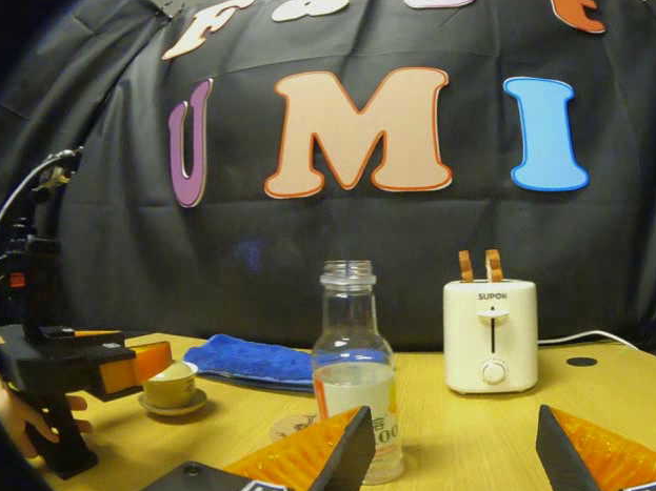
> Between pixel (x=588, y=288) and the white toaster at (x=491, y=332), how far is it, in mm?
339mm.
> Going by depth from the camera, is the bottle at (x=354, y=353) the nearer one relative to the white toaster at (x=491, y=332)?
Yes.
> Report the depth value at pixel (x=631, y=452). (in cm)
5.6cm.
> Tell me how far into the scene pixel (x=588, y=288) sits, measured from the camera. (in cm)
51.5cm.
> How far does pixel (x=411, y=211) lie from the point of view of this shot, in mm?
638mm.
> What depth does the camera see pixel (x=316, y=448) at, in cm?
10.6cm.
